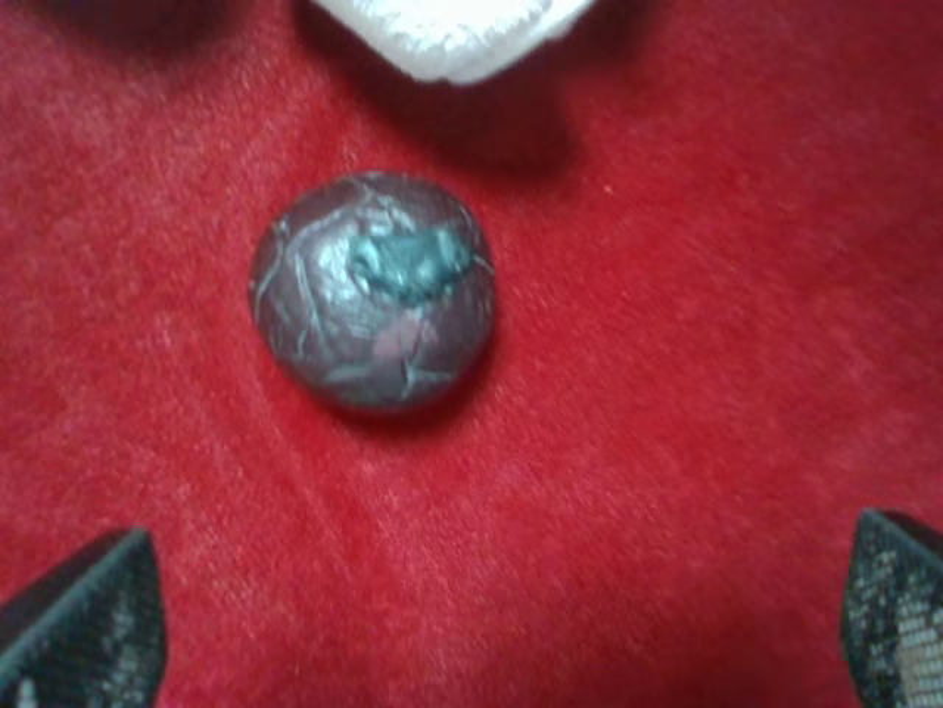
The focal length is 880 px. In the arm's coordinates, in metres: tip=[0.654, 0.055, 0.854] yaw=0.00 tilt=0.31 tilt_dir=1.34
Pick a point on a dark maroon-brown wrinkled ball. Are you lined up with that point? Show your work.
Dark maroon-brown wrinkled ball: at (372, 286)
Spot straight below the gripper: (450, 422)
Offset right in the image ≈ -0.020 m
Offset up in the image ≈ 0.039 m
Image right, in the arm's axes = (cos(yaw), sin(yaw)) = (cos(0.00), sin(0.00)) = (1.000, 0.000)
Image up, in the arm's axes = (-sin(yaw), cos(yaw)) = (0.000, 1.000)
Move = offset right * image right + offset up * image up = -0.020 * (1.000, 0.000) + 0.039 * (0.000, 1.000) = (-0.020, 0.039) m
New position = tip + move = (0.654, 0.055) + (-0.020, 0.039) = (0.634, 0.094) m
Length of the move = sqrt((-0.020)^2 + 0.039^2) = 0.044 m
Lined up (within 0.02 m)? 0.044 >= 0.02, so no
